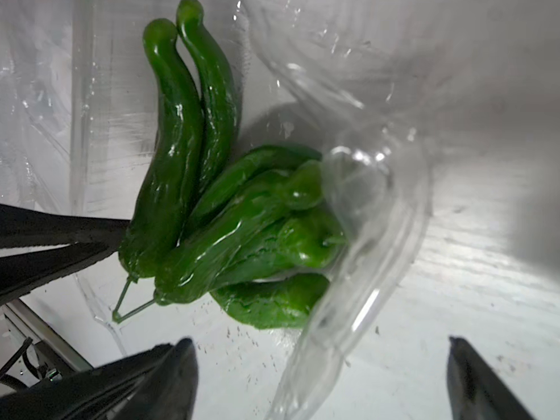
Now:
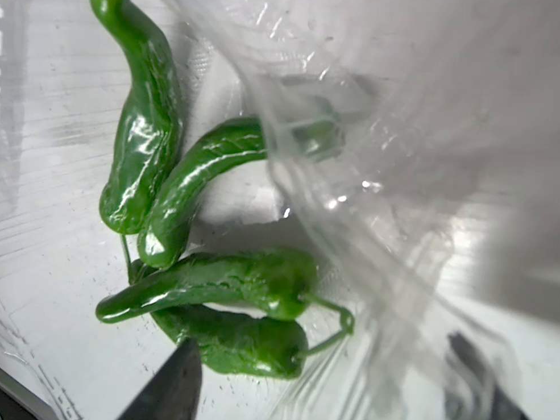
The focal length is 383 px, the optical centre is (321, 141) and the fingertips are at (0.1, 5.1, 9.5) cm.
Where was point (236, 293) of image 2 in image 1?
[272, 258]
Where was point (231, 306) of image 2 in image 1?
[274, 279]
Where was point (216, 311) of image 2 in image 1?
[262, 282]
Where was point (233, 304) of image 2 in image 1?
[276, 277]
